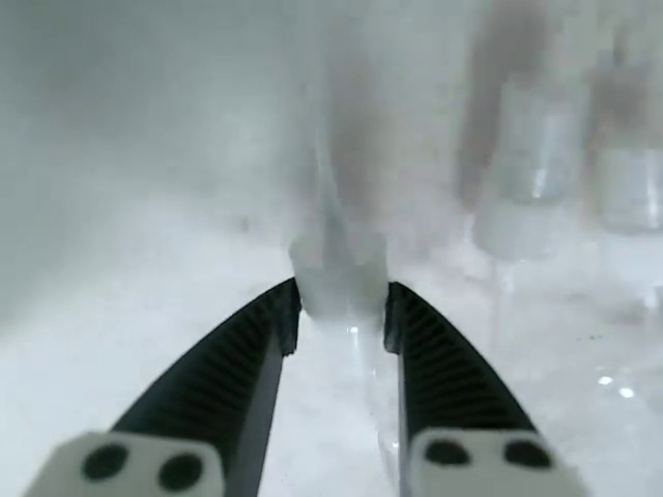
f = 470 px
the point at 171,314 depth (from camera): 151mm
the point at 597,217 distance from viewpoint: 150mm
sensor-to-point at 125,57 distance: 113mm
